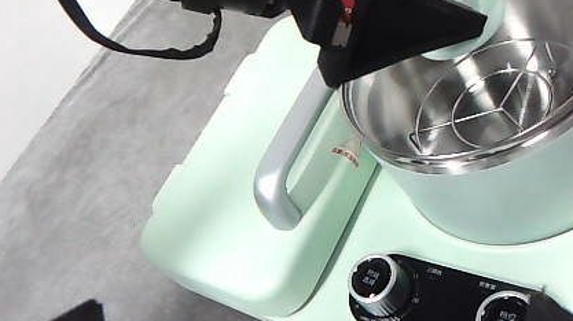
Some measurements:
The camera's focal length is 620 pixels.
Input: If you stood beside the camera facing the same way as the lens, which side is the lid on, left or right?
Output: right
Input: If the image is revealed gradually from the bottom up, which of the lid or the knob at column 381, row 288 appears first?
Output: the knob
